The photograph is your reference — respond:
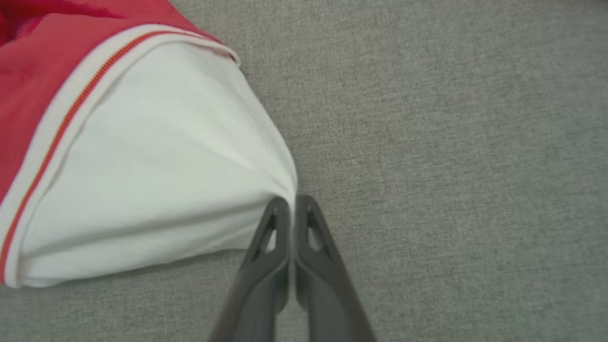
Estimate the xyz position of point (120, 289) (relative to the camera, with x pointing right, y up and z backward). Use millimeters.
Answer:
(-78, -50, -144)

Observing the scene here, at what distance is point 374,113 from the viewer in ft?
0.512

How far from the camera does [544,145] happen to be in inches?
5.78

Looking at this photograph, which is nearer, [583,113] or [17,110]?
[17,110]

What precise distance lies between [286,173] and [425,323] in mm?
80

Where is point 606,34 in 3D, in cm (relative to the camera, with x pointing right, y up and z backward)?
(13.2, 6.0, -16.0)

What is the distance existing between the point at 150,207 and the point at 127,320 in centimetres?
6.0

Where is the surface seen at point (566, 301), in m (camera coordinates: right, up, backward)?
(0.095, -0.047, -0.132)

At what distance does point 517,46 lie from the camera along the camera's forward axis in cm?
16.0

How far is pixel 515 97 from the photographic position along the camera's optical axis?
15.3 centimetres

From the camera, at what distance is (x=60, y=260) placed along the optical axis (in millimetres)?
130

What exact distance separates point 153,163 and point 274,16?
0.103 metres

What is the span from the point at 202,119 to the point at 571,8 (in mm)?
171

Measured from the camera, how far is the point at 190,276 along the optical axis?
0.143m

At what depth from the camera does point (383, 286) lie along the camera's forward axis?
0.137m

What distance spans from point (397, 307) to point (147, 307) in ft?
0.330

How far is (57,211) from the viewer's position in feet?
0.398

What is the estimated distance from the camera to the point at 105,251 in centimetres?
12.8

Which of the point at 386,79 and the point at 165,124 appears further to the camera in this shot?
the point at 386,79

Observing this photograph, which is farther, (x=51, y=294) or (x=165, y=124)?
(x=51, y=294)

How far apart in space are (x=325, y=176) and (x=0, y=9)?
17.3cm
